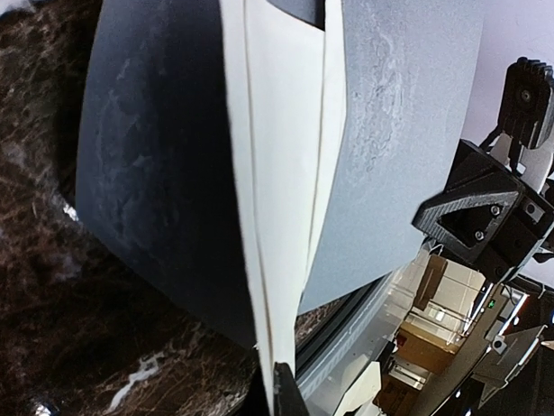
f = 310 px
Of point 440,161 and point 309,327, which lies nearer to the camera?
[A] point 309,327
[B] point 440,161
B
Quick one: point 495,123 or point 78,78, which is farther out from the camera?
[A] point 495,123
[B] point 78,78
A
Next: point 89,350 or point 35,97, which is closer to the camera?
[A] point 89,350
[B] point 35,97
B
